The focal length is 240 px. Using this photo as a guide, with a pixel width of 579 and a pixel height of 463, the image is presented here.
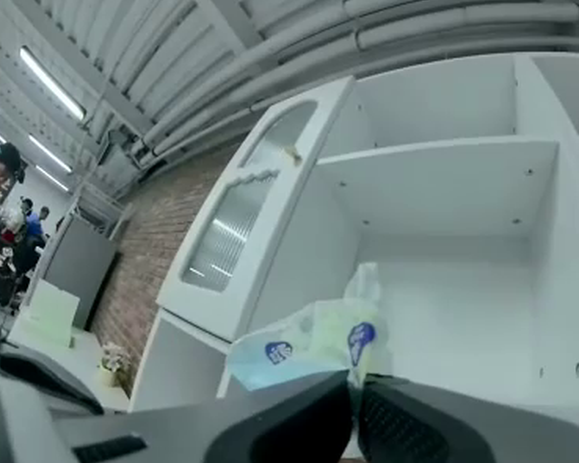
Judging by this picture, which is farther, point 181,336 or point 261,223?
point 181,336

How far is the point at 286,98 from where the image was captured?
136.2 centimetres

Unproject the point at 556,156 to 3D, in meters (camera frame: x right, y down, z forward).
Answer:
(0.334, -0.114, 0.180)

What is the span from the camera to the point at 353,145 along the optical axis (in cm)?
54.1

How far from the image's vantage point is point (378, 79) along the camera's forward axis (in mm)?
510

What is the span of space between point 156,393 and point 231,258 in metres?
0.354

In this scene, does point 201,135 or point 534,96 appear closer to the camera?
point 534,96

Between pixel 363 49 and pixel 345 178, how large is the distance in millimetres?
943

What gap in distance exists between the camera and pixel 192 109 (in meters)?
2.240

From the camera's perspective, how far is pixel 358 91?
1.834 ft

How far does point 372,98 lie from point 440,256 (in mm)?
438

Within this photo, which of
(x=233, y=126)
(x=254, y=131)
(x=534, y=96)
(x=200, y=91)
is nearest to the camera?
(x=534, y=96)

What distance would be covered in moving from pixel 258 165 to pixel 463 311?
1.668 feet

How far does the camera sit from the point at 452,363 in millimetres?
303

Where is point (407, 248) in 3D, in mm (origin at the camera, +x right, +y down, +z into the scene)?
(255, 35, 472)

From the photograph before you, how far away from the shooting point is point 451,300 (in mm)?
359

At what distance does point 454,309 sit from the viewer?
0.347m

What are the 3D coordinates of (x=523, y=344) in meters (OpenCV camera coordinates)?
(0.376, 0.185, 0.240)

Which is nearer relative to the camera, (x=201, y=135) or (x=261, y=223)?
(x=261, y=223)

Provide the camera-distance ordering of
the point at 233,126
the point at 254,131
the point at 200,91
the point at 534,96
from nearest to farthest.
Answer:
1. the point at 534,96
2. the point at 254,131
3. the point at 200,91
4. the point at 233,126

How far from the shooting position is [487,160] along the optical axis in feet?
0.834

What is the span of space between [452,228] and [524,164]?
0.676ft

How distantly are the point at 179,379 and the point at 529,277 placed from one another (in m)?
0.761
